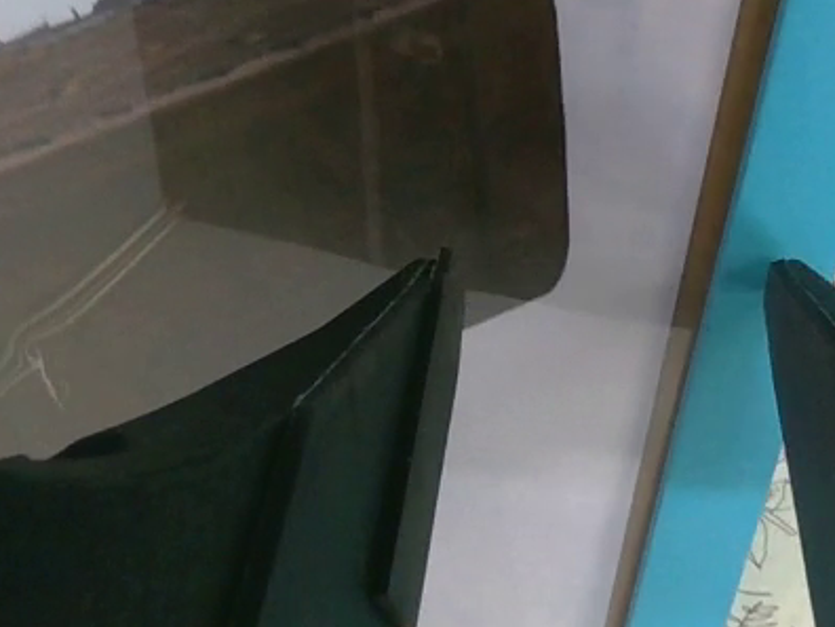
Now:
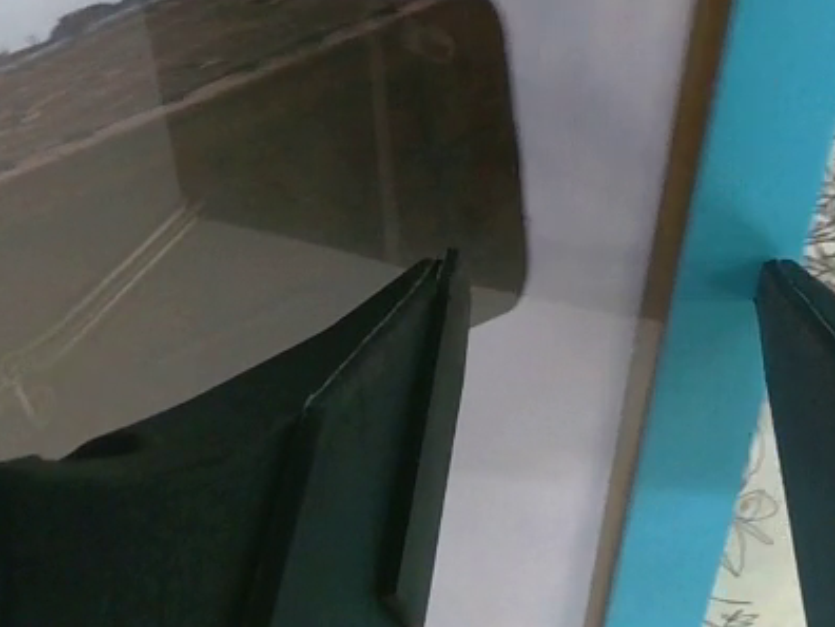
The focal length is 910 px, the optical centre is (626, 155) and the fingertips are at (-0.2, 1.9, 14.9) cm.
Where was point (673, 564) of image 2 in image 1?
[699, 558]
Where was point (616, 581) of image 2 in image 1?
[642, 576]
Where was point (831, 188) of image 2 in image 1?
out of view
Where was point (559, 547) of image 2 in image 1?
[586, 542]
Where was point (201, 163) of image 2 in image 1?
[239, 140]
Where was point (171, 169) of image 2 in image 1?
[211, 146]
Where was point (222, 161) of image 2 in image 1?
[259, 139]
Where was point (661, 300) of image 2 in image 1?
[697, 293]
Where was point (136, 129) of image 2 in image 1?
[175, 105]
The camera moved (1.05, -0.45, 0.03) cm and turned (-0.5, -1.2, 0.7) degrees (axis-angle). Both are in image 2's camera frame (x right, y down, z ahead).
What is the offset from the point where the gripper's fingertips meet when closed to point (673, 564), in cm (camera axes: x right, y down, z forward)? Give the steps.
In image 1: (699, 558)
Lens distortion: small
With the camera's turn undone = (699, 558) rotated by (0.5, 1.2, -0.7) degrees = (723, 548)
Disparity in x = 723 - 673 = 50 px
Pixels from centre = 723 - 626 = 97 px
Depth = (focal length * move right - pixels from centre * move ahead) / disparity = (910 * 1.05 - 97 * 0.03) / 50 = (955.5 - 2.91) / 50 = 952.59 / 50 = 19.1 cm
Right of the camera = (x - centre x) * depth / focal length = (673 - 626) * 19.1 / 910 = 1.0 cm
Down from the camera = (y - centre y) * depth / focal length = (564 - 155) * 19.1 / 910 = 8.6 cm
Offset = (right, down, depth) - fingertips = (1.0, 8.6, 19.1) - (-0.2, 1.9, 14.9) = (1.2, 6.7, 4.2) cm
Between the fingers? no
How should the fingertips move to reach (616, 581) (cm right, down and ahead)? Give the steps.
In image 1: (642, 576)
Lens distortion: small
With the camera's turn undone = (642, 576) rotated by (0.5, 1.2, -0.7) degrees = (666, 566)
Disparity in x = 666 - 616 = 50 px
Pixels from centre = 666 - 626 = 40 px
Depth = (focal length * move right - pixels from centre * move ahead) / disparity = (910 * 1.05 - 40 * 0.03) / 50 = (955.5 - 1.2) / 50 = 954.3 / 50 = 19.1 cm
Right of the camera = (x - centre x) * depth / focal length = (616 - 626) * 19.1 / 910 = -0.2 cm
Down from the camera = (y - centre y) * depth / focal length = (581 - 155) * 19.1 / 910 = 8.9 cm
Offset = (right, down, depth) - fingertips = (-0.2, 8.9, 19.1) - (-0.2, 1.9, 14.9) = (0.0, 7.0, 4.2) cm
Between the fingers? no
